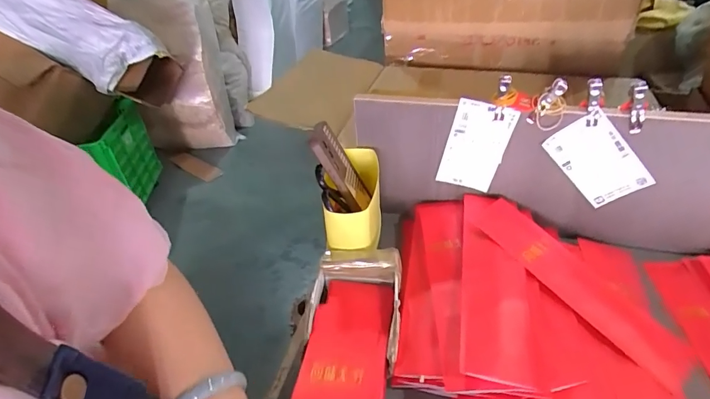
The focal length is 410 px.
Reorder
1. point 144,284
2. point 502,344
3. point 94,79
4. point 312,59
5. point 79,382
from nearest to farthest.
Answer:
point 79,382 → point 144,284 → point 502,344 → point 312,59 → point 94,79

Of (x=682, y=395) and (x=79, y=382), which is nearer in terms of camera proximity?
(x=79, y=382)

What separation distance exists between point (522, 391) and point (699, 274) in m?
0.32

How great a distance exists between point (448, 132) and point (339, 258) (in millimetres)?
222

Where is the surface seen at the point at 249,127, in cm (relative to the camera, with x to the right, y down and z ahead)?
(-57.8, -39.7, 226.2)

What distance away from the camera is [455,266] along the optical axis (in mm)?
518

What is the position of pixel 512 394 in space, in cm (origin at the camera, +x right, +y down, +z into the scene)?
(15.5, 19.2, 40.4)

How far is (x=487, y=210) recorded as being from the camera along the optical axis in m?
0.56

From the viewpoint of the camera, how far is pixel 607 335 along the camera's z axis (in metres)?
0.46

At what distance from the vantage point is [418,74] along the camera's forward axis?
948 mm

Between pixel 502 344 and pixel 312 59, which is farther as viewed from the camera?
pixel 312 59

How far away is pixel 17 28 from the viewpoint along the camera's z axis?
1453 mm

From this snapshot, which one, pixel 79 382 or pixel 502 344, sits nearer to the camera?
pixel 79 382

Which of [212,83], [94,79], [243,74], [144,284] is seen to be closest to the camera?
[144,284]

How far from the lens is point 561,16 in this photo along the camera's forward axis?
2.622 feet

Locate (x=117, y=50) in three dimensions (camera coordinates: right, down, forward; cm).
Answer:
(-85.8, -53.6, 148.4)

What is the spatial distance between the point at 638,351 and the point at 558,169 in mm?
232

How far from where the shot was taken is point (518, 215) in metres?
0.56

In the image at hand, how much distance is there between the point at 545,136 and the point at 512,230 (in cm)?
12.6

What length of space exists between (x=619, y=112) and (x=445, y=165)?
0.22 meters

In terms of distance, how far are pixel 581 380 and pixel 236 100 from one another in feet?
7.26

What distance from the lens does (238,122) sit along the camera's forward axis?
2316mm

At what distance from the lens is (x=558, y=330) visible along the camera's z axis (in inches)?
17.84
